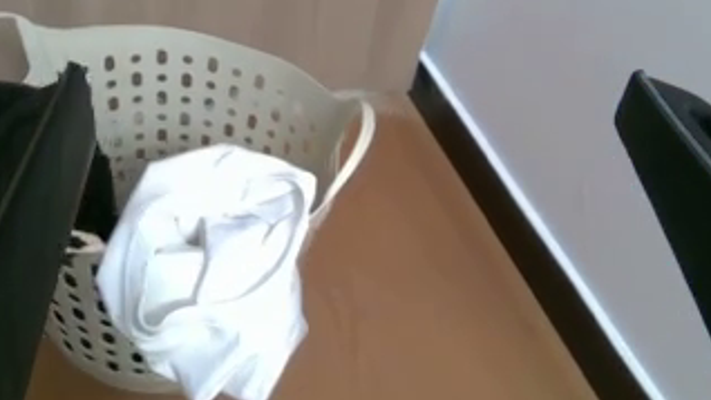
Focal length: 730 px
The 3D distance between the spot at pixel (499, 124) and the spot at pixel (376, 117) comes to 26 centimeters.
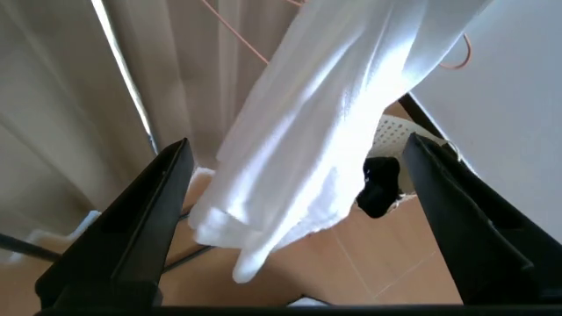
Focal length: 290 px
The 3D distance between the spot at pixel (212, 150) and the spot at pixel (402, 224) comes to 96 centimeters.
